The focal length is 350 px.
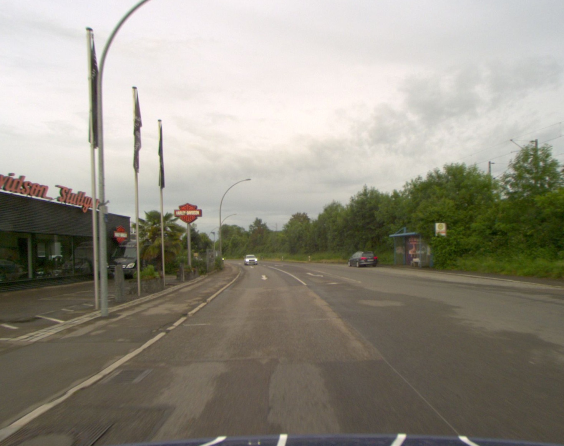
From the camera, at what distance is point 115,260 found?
22.3 metres

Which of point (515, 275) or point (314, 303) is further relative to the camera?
point (515, 275)

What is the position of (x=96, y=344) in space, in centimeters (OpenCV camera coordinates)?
(-362, 237, 662)

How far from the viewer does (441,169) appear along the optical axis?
30.7m

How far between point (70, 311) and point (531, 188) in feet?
76.9

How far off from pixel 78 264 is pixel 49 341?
60.1ft

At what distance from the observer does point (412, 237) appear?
3123 centimetres

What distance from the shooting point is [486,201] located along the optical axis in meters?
26.8

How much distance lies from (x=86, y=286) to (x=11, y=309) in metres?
6.18

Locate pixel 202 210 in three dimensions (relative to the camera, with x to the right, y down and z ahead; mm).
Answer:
(-5674, -785, 25206)

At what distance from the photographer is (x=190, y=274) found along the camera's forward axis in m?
22.4

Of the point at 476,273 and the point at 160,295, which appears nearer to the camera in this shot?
the point at 160,295

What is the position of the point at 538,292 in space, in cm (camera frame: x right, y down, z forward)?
(909, 246, 1212)

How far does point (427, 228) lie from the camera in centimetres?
2666

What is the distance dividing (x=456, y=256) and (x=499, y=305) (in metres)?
16.8

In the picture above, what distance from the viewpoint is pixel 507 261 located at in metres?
21.1

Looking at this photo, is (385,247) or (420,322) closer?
(420,322)

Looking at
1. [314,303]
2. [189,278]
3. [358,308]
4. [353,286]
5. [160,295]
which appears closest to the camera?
[358,308]

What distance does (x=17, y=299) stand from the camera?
1348 cm

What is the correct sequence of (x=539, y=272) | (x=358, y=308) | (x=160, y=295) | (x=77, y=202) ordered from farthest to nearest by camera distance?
(x=77, y=202) → (x=539, y=272) → (x=160, y=295) → (x=358, y=308)

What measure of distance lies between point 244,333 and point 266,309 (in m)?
3.14

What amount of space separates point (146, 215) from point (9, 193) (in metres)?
5.74

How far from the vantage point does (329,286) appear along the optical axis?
1631cm
